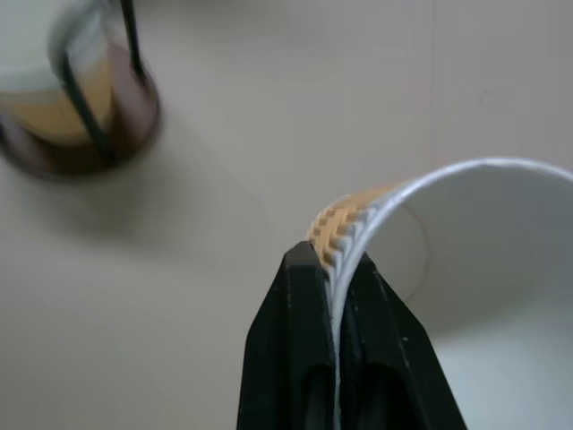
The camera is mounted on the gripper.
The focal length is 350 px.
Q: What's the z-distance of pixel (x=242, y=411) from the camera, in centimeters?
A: 5.6 centimeters
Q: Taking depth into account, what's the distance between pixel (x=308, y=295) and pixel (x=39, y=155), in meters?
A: 0.225 meters
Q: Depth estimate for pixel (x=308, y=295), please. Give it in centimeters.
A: 6.5 centimeters
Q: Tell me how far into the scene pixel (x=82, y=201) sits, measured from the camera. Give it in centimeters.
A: 22.7 centimeters
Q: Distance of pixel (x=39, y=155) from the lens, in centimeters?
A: 21.9 centimeters
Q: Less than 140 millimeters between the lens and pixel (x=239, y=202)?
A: nope
